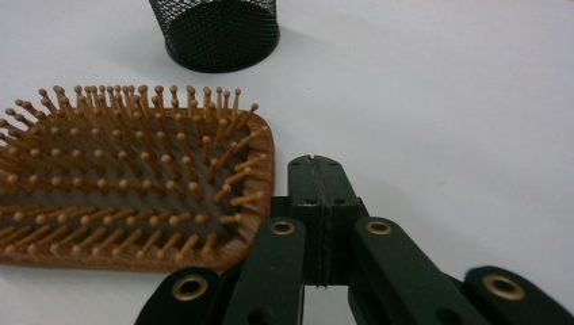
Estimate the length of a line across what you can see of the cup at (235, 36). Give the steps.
Real size: about 7.6 cm
Opposite edges: (164, 36), (279, 36)
Size in pixels = 279 - 164 = 115 px
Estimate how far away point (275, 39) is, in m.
0.20
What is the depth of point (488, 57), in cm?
19.9
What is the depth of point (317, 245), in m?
0.07
